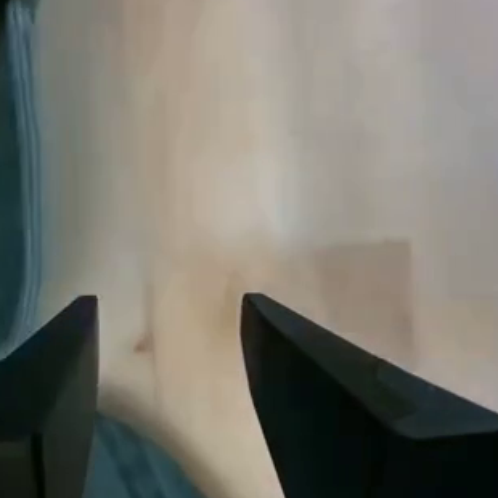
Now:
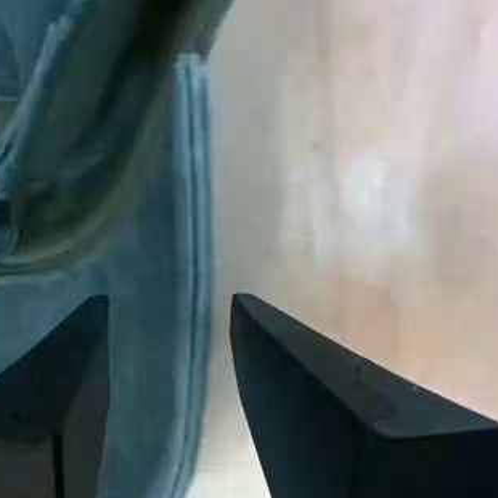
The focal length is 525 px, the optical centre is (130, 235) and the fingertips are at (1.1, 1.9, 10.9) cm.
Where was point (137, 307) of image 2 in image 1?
out of view
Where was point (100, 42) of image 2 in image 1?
out of view
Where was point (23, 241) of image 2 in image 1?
out of view
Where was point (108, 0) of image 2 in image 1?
out of view
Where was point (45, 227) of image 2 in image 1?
out of view
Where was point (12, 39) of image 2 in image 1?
out of view
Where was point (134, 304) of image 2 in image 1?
[0, 193]
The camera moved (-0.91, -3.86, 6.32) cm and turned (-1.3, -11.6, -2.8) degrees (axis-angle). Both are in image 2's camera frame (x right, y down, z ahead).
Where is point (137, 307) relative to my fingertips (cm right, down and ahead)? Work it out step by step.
Same point in image 1: out of view, so can't triangulate
Depth by eye ≈ 13.1 cm
Right of the camera = (x - centre x) · depth / focal length = (137 - 130) · 13.1 / 525 = 0.2 cm
Down from the camera = (y - centre y) · depth / focal length = (307 - 235) · 13.1 / 525 = 1.8 cm
From the fingertips = (right, down, depth) - fingertips = (0.2, 1.8, 13.1) - (1.1, 1.9, 10.9) = (-0.9, -0.1, 2.2) cm
If I closed now, would that point be between the fingertips? no
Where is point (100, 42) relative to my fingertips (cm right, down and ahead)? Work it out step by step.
Same point in image 1: out of view, so can't triangulate
Depth by eye ≈ 11.4 cm
Right of the camera = (x - centre x) · depth / focal length = (100 - 130) · 11.4 / 525 = -0.7 cm
Down from the camera = (y - centre y) · depth / focal length = (42 - 235) · 11.4 / 525 = -4.2 cm
From the fingertips = (right, down, depth) - fingertips = (-0.7, -4.2, 11.4) - (1.1, 1.9, 10.9) = (-1.8, -6.1, 0.5) cm
If I closed now, would that point be between the fingertips? no
